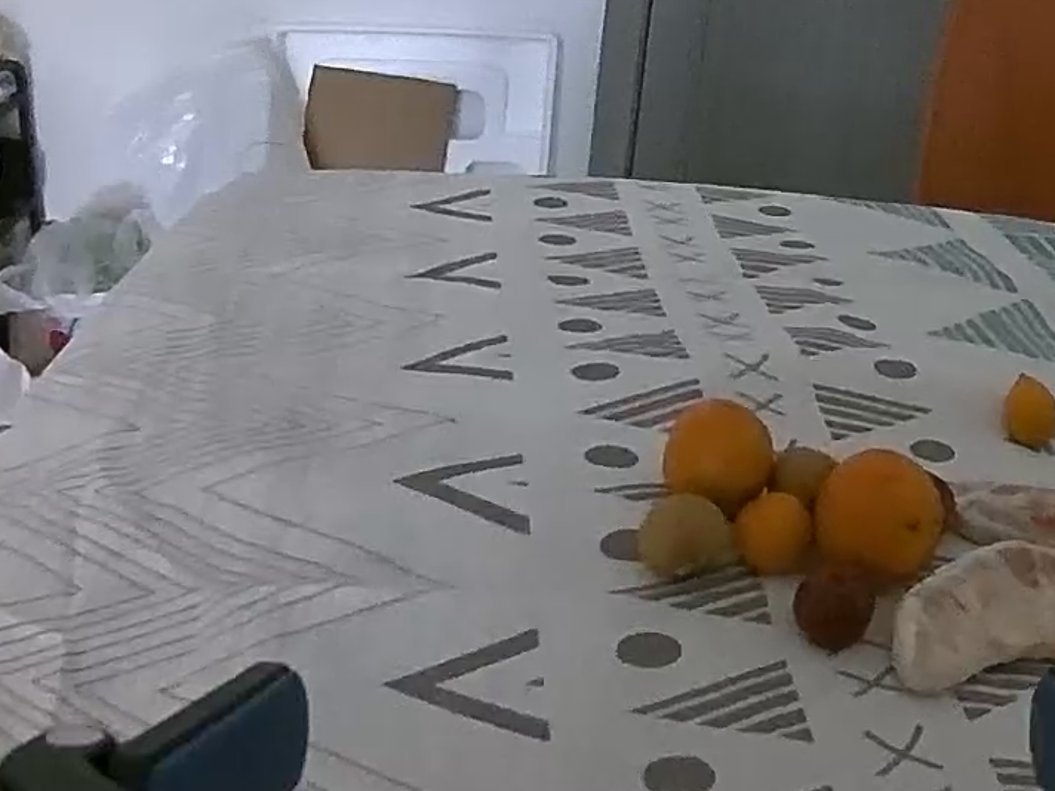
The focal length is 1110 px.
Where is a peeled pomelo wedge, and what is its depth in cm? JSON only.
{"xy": [1014, 616], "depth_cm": 32.5}
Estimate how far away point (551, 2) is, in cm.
170.2
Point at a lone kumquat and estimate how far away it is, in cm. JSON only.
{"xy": [1029, 409], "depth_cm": 43.0}
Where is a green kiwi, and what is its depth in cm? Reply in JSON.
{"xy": [683, 535], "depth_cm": 33.7}
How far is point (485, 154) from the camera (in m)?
1.793
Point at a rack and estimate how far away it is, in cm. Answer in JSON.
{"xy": [15, 139], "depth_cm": 161.0}
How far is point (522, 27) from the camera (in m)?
1.718
